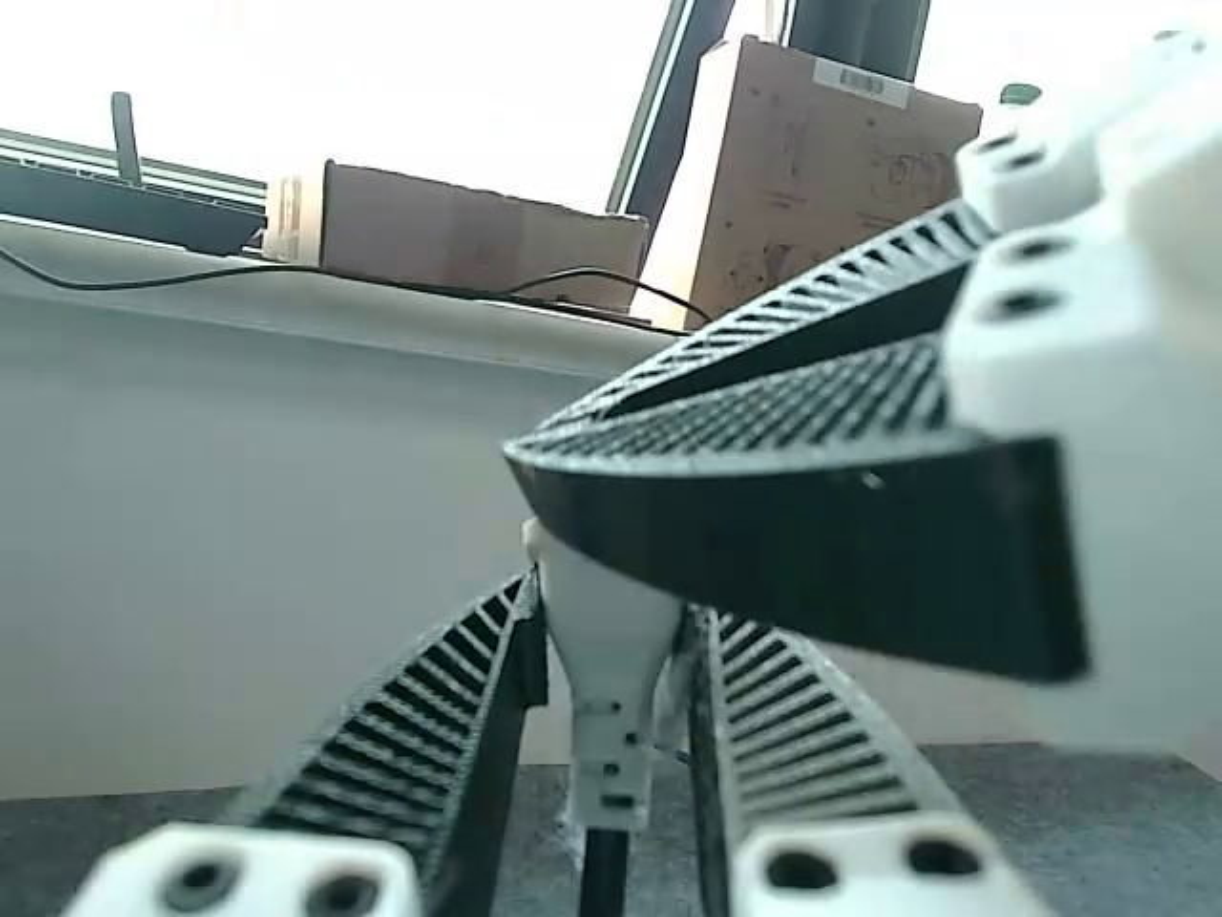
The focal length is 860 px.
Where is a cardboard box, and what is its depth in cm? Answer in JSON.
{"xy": [358, 220], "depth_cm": 40.8}
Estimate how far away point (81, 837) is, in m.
0.413
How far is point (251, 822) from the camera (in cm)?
8.1
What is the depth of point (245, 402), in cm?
40.3
